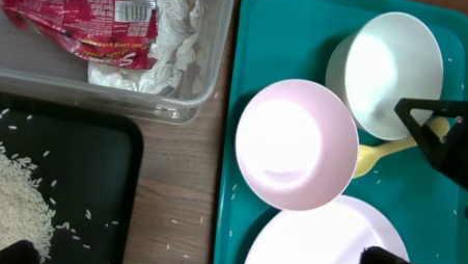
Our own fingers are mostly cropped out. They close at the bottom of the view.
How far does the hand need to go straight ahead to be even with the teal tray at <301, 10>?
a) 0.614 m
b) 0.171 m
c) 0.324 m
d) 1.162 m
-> c
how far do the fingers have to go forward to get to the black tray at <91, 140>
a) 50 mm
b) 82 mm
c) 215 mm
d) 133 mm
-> c
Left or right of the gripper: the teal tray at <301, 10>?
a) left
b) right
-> b
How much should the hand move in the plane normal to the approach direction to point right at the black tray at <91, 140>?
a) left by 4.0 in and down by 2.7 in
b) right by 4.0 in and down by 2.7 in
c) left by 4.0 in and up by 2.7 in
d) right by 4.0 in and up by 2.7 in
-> a
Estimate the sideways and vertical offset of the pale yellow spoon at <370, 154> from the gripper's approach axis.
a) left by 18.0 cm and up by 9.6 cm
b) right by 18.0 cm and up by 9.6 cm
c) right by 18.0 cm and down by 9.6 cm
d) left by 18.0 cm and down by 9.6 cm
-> c
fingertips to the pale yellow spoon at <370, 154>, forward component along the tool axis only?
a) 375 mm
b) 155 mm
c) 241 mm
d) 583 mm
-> c
